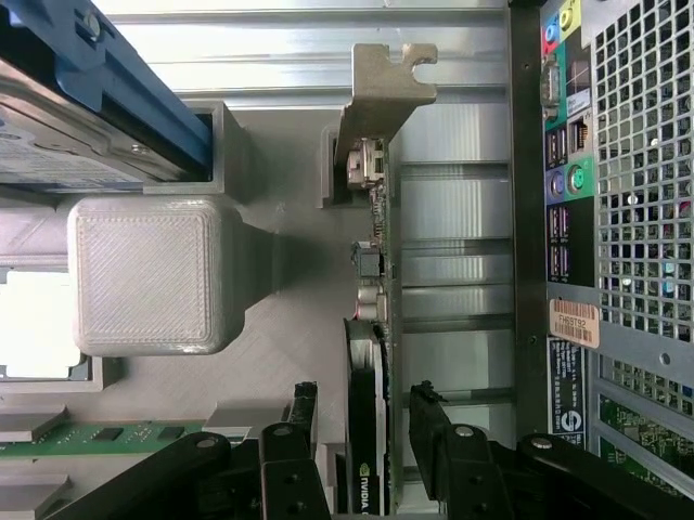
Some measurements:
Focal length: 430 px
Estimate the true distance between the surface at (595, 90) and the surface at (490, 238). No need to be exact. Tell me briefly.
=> 8cm
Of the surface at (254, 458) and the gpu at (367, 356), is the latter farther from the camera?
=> Yes.
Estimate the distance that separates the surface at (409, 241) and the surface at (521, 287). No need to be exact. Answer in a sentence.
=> It's about 6cm.
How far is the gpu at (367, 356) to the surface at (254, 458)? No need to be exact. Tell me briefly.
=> approx 5cm
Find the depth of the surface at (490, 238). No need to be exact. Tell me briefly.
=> Close to 22cm.
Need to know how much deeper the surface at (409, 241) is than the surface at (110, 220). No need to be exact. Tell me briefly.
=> Close to 15cm.
